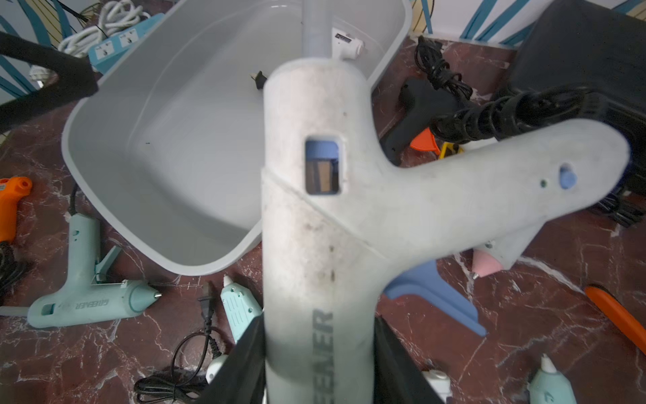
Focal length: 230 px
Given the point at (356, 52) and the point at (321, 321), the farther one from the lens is the point at (356, 52).
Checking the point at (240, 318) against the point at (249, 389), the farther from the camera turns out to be the point at (240, 318).
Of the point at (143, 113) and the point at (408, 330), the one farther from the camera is the point at (143, 113).
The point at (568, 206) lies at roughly eight centimetres from the camera.
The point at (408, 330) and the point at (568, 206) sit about twenty-five centimetres from each other.
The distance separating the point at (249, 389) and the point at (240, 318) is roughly twenty-four centimetres.
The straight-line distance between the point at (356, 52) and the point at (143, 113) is thirty-seven centimetres.
